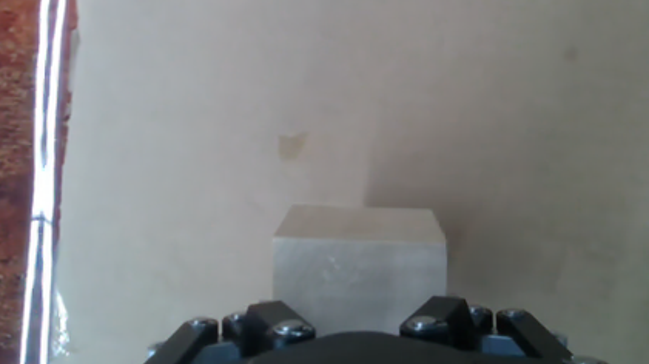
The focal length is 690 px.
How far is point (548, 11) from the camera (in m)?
0.310
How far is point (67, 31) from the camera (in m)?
0.323
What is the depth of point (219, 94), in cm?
31.8
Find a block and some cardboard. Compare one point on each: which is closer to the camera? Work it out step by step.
Block: at (358, 269), depth: about 18.2 cm
Cardboard: at (490, 28), depth: about 31.1 cm
Comparison: 18.2 < 31.1
Closer to the camera: block
